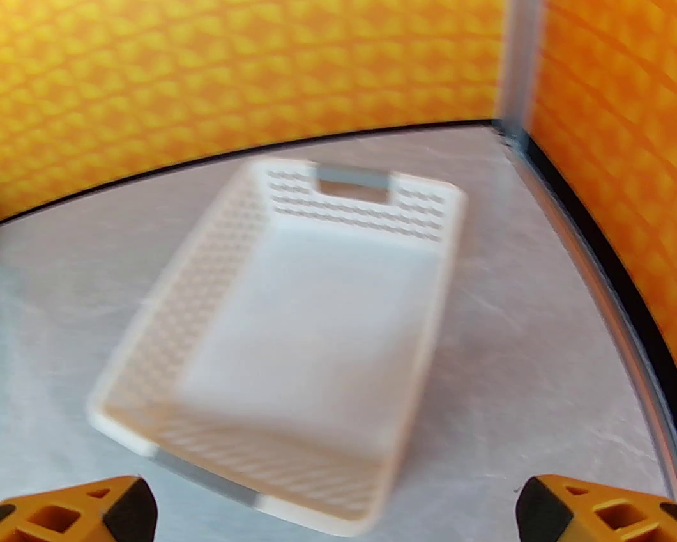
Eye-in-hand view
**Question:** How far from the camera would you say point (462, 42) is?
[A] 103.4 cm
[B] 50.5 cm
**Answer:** [B] 50.5 cm

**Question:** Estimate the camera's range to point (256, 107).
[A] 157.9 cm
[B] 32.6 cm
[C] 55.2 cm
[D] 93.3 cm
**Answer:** [C] 55.2 cm

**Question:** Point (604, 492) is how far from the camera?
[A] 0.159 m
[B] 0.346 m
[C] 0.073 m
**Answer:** [C] 0.073 m

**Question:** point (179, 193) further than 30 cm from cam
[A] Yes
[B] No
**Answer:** [A] Yes

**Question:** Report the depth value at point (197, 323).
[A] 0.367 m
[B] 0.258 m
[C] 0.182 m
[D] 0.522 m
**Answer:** [A] 0.367 m

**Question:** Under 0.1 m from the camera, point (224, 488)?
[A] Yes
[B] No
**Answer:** [B] No

